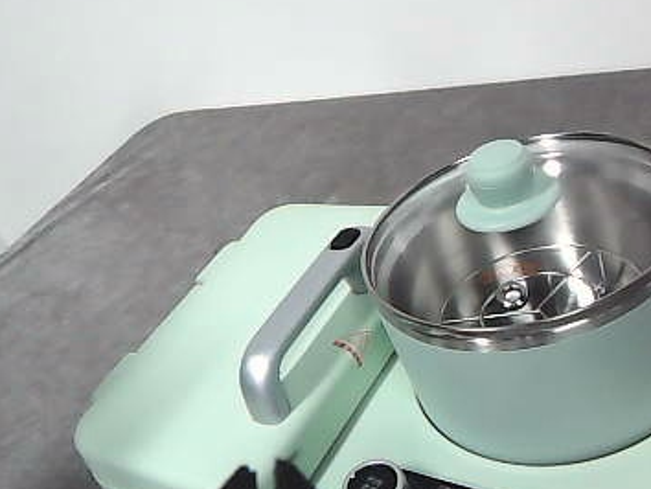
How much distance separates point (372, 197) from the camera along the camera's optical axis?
78.3cm

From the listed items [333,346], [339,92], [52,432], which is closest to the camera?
[333,346]

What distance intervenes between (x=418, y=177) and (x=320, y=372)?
0.349m

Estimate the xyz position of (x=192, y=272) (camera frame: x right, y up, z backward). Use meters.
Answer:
(-0.129, -0.028, -0.797)

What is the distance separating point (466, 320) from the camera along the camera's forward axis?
417 mm

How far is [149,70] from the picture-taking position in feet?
3.671

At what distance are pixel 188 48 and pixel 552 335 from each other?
2.625 feet

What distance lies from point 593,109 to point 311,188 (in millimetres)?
269

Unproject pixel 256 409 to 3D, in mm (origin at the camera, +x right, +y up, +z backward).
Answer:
(-38, -91, -452)

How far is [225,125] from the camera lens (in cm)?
106.5

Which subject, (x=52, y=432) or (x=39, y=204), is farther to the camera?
(x=39, y=204)

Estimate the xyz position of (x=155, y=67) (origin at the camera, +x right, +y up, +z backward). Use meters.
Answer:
(-0.227, 0.237, -1.109)

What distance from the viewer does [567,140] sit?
0.456 meters

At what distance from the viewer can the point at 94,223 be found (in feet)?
3.198

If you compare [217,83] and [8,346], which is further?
[217,83]

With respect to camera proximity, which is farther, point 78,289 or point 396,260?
point 78,289

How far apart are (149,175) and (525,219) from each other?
2.320 ft

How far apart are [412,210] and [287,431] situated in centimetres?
13.8

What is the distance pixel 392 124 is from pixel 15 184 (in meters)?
0.930

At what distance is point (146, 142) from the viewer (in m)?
1.125

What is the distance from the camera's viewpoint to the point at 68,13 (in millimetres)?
1124

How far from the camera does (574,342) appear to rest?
0.365 metres

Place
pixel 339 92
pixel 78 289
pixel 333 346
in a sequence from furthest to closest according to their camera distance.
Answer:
pixel 339 92 > pixel 78 289 > pixel 333 346
